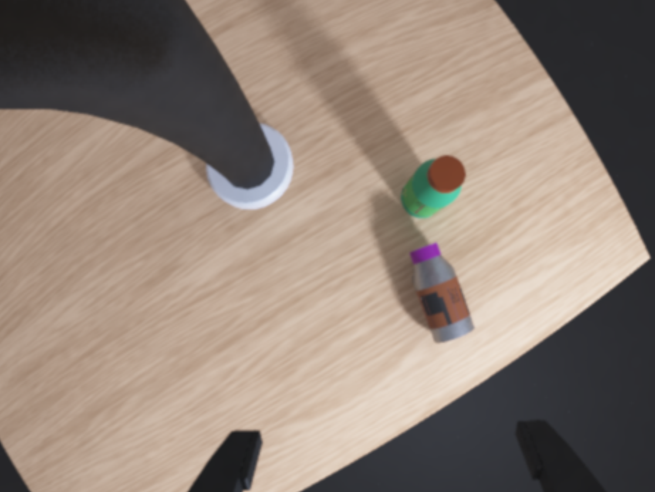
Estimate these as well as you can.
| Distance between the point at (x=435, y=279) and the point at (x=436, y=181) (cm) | 10.8 |
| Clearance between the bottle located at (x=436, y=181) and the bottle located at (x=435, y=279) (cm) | 2.8 |
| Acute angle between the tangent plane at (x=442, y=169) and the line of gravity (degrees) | 90 |
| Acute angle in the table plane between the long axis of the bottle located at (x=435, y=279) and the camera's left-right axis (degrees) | 70 |
